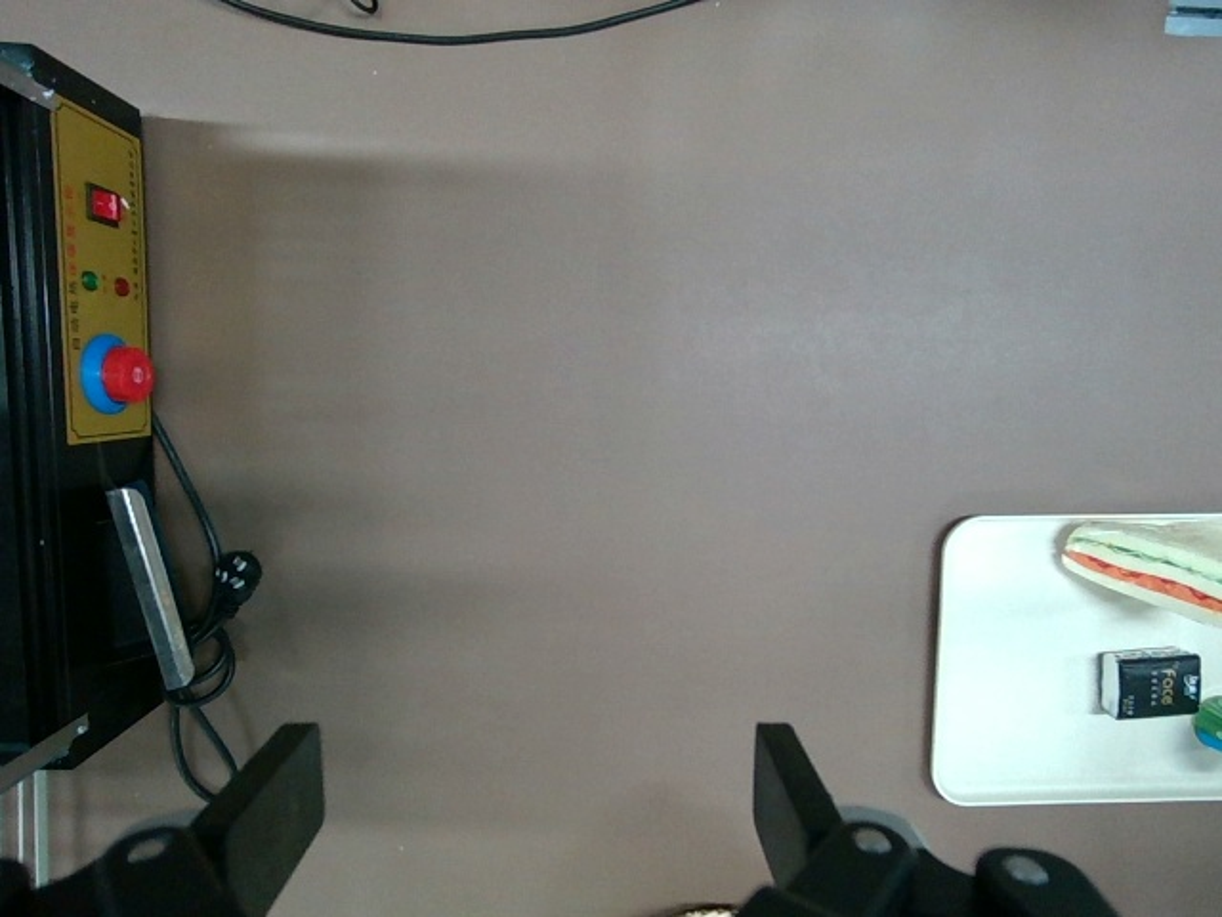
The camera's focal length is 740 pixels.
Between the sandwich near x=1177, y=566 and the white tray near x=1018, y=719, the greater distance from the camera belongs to the white tray.
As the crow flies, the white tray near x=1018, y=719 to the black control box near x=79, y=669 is 27.5 inches.
